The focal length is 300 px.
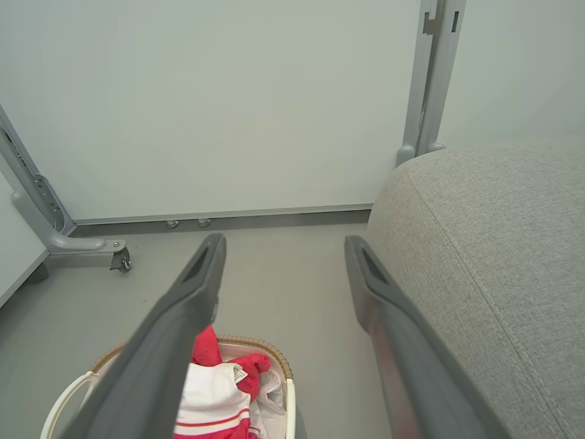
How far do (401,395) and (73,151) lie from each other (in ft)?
3.180

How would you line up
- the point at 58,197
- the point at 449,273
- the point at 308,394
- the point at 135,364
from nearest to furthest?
the point at 135,364 < the point at 449,273 < the point at 308,394 < the point at 58,197

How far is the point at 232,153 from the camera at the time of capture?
30.32 inches

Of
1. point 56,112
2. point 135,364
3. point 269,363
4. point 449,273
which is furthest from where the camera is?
point 56,112

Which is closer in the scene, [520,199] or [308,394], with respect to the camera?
[520,199]

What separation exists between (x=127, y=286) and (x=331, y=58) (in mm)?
750

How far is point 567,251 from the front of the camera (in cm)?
25.0

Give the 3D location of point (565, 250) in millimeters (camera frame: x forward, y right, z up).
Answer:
(251, 227, -26)

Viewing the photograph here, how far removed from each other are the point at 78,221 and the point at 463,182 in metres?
1.040

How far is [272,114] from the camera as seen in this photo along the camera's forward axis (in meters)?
0.715

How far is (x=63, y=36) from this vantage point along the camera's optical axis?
0.628 m

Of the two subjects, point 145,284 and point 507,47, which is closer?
point 507,47

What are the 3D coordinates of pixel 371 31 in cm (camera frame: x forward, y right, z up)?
(62.2, 15.6, 37.2)

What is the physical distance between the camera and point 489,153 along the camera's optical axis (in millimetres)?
412

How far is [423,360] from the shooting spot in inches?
2.47

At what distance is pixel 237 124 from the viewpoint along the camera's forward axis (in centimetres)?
72.9

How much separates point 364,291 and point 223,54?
69.5 cm

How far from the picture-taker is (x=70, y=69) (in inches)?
26.16

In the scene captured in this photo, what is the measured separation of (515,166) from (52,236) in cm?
102.2

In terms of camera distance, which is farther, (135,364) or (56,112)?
(56,112)

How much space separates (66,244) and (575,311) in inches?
39.86

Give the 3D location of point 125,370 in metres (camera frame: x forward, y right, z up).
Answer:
(0.057, -0.035, -0.031)

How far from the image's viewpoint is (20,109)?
2.348ft
